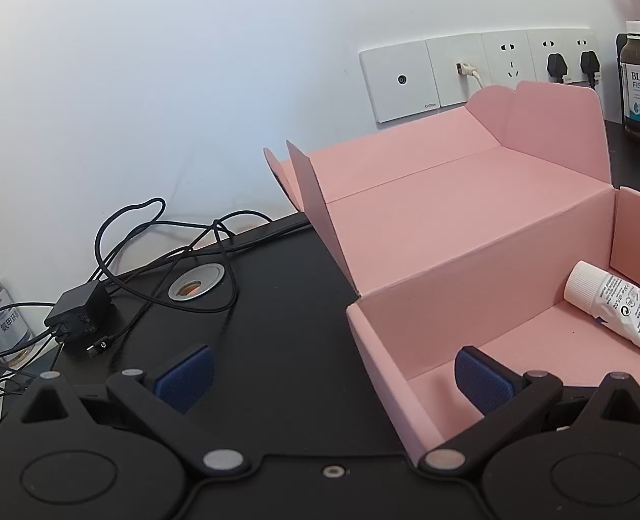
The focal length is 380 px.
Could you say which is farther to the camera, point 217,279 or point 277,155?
point 277,155

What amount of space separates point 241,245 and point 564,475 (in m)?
0.359

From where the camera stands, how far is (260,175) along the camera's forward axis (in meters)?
0.423

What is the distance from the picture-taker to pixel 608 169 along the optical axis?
165mm

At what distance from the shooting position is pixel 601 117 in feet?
0.524

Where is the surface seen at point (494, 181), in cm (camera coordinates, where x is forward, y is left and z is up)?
(20.4, -10.3, 4.7)

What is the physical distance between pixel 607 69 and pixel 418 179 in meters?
0.547

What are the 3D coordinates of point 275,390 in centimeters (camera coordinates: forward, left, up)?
(20.4, 2.5, -7.3)

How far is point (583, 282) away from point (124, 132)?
0.442 m

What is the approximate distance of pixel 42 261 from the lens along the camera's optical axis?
0.399 meters

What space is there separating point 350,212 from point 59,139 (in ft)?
1.210

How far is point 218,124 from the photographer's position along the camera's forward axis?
0.391m

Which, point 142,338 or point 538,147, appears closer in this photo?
point 538,147

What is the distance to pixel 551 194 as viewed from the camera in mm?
176

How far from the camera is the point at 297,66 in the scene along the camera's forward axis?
38.2cm

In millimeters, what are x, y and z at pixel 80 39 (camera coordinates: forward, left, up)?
(311, 275, 249)

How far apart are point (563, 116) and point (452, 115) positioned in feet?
0.330

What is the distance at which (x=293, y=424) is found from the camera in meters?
0.179

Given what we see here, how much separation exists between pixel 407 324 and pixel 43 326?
0.506 m

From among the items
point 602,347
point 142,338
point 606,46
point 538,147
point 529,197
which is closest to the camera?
point 602,347

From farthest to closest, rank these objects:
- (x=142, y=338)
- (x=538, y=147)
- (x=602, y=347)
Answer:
(x=142, y=338) → (x=538, y=147) → (x=602, y=347)

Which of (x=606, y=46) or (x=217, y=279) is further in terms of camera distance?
(x=606, y=46)

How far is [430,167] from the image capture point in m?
0.247
